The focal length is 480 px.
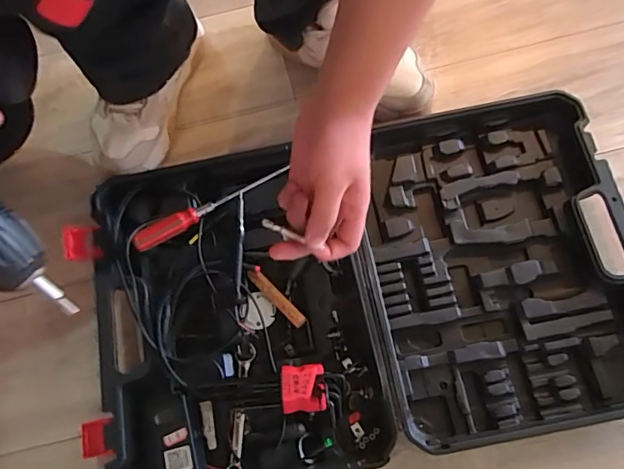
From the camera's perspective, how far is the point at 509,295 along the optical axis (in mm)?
604

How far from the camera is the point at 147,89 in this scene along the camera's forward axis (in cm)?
64.7

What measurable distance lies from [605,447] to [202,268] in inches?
20.91

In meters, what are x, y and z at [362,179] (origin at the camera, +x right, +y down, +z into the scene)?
(0.043, -0.046, 0.410)

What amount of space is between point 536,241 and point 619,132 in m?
0.268

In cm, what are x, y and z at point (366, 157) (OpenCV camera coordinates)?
(4.6, -6.4, 40.8)

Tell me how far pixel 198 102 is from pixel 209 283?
0.298 meters

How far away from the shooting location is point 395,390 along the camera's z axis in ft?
1.771

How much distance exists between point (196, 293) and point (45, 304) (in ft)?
0.766

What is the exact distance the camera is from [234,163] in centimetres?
68.3

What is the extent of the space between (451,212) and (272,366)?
31.0 cm

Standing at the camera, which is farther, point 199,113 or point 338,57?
point 199,113

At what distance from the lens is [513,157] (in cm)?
68.2

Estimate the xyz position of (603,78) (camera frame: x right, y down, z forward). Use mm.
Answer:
(483, -255, 809)

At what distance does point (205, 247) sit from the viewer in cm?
62.4

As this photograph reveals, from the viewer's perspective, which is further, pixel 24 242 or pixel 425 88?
pixel 425 88

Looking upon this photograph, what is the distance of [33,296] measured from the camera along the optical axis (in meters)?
0.665

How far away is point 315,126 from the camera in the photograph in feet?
1.331

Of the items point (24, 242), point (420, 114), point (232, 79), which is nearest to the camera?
point (24, 242)

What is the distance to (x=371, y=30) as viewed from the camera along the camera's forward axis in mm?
374

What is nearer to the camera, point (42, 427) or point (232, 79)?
point (42, 427)

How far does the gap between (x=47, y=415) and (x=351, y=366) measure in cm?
39.3

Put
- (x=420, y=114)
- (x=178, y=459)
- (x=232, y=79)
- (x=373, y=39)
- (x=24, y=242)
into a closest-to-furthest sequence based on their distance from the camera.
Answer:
(x=24, y=242)
(x=373, y=39)
(x=178, y=459)
(x=420, y=114)
(x=232, y=79)
